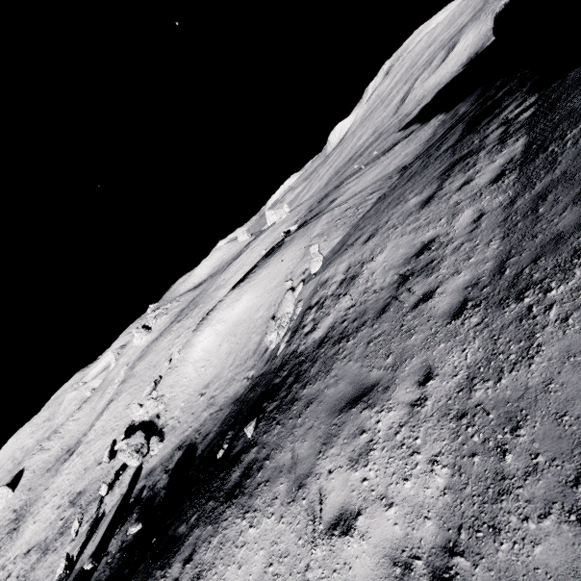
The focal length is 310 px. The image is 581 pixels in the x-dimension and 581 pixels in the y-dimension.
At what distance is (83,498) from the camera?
25821 millimetres

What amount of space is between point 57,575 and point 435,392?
19.7 meters

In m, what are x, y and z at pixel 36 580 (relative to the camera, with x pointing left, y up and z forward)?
(17.99, -20.47, 21.15)

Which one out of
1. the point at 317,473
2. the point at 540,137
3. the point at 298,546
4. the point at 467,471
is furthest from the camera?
the point at 540,137

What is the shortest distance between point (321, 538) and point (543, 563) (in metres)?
2.65

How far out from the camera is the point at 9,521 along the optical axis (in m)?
39.1

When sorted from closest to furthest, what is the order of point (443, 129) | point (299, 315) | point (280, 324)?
point (299, 315), point (280, 324), point (443, 129)

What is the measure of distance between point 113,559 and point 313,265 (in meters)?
12.7

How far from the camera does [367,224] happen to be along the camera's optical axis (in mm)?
12130

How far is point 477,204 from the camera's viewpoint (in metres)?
7.08

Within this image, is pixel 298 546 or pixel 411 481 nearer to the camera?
pixel 411 481

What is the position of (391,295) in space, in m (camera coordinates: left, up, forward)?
(-2.39, -0.13, 7.34)

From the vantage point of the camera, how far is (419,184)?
35.7 feet

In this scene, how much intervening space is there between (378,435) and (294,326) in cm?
664

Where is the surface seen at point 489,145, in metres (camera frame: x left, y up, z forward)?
(-5.61, 4.10, 8.89)

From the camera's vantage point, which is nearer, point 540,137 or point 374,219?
point 540,137

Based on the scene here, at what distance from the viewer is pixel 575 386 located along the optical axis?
3017 millimetres

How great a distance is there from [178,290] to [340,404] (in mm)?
70125

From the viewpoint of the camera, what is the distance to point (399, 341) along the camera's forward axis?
229 inches

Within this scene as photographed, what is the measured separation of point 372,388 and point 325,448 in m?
1.31

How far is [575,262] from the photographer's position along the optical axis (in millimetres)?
3874

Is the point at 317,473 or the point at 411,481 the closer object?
the point at 411,481

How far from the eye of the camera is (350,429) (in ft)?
16.7
